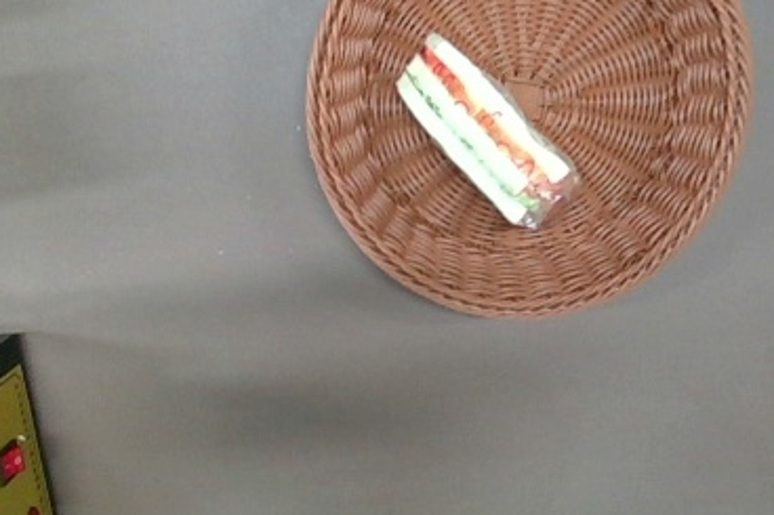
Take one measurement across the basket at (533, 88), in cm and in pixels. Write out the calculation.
Real size ≈ 29.1 cm
Edge pixels: (308, 88), (749, 88)
Size in the image = 749 - 308 = 441 px
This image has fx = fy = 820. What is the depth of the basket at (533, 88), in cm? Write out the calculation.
Depth = focal length × real size / size in the image = 820 × 29.1 / 441 = 54.1 cm
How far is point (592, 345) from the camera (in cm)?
64.2
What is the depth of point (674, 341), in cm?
64.0
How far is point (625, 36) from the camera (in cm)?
56.7
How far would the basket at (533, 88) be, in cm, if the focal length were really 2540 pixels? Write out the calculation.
Depth = focal length × real size / size in the image = 2540 × 29.1 / 441 = 167.6 cm
